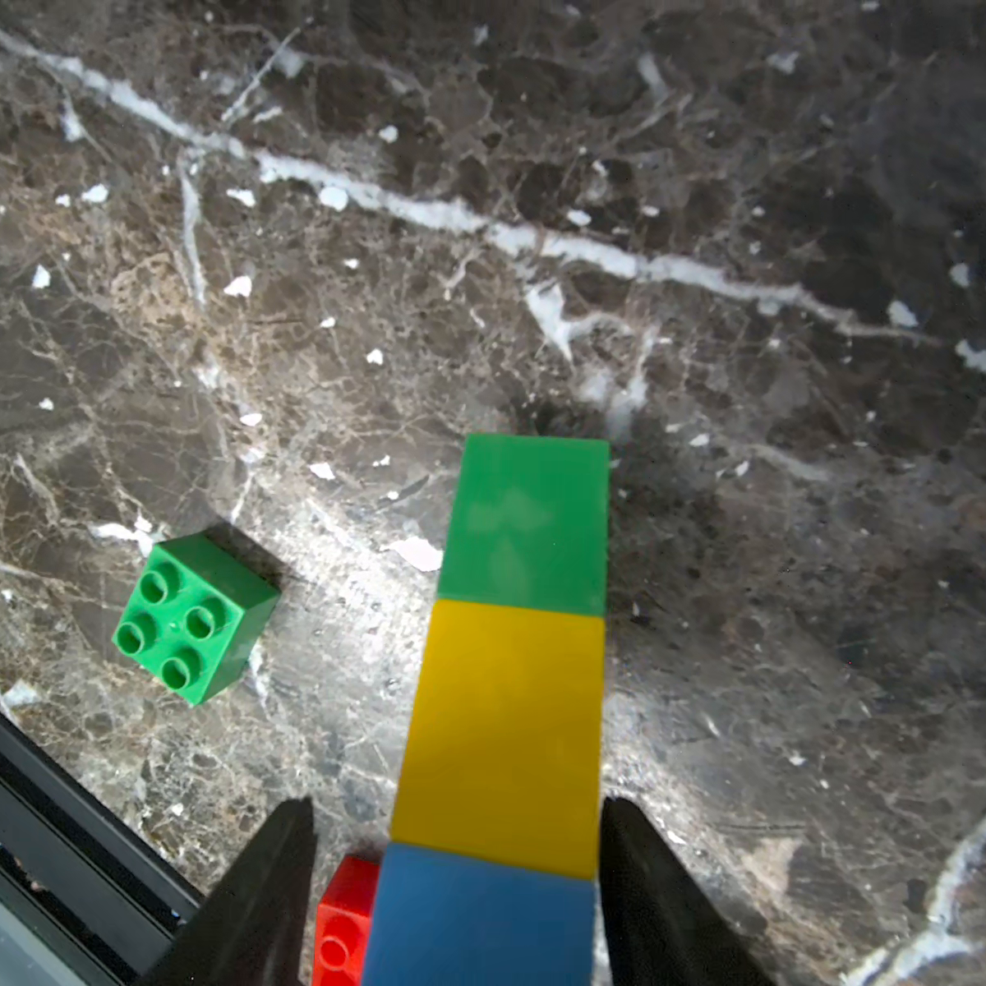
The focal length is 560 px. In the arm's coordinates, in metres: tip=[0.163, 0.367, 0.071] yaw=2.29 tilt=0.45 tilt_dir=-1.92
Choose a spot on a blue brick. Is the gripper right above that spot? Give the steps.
Blue brick: pixel (472, 922)
Going straight down, the gripper lands at: (455, 823)
Offset right in the picture: about 0.007 m
Offset up in the picture: about 0.000 m
Picture right, in the arm's axes = (cos(yaw), sin(yaw)) = (cos(2.29), sin(2.29)) = (-0.659, 0.752)
Picture up, in the arm's axes = (-sin(yaw), cos(yaw)) = (-0.752, -0.659)
Move = offset right * picture right + offset up * picture up = 0.007 * (-0.659, 0.752) + 0.000 * (-0.752, -0.659) = (-0.005, 0.005) m
New position = tip + move = (0.163, 0.367) + (-0.005, 0.005) = (0.158, 0.372) m
Distance to move = sqrt((-0.005)^2 + 0.005^2) = 0.007 m
Lined up (within 0.02 m)? 0.007 < 0.02, so yes
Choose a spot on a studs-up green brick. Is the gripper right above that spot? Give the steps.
Studs-up green brick: pixel (199, 607)
Going straight down, the gripper lands at: (455, 823)
Offset right in the picture: about -0.077 m
Offset up in the picture: about 0.021 m
Picture right, in the arm's axes = (cos(yaw), sin(yaw)) = (cos(2.29), sin(2.29)) = (-0.659, 0.752)
Picture up, in the arm's axes = (-sin(yaw), cos(yaw)) = (-0.752, -0.659)
Move = offset right * picture right + offset up * picture up = -0.077 * (-0.659, 0.752) + 0.021 * (-0.752, -0.659) = (0.035, -0.072) m
New position = tip + move = (0.163, 0.367) + (0.035, -0.072) = (0.198, 0.295) m
Distance to move = sqrt(0.035^2 + (-0.072)^2) = 0.080 m
Lined up (within 0.02 m)? 0.080 >= 0.02, so no
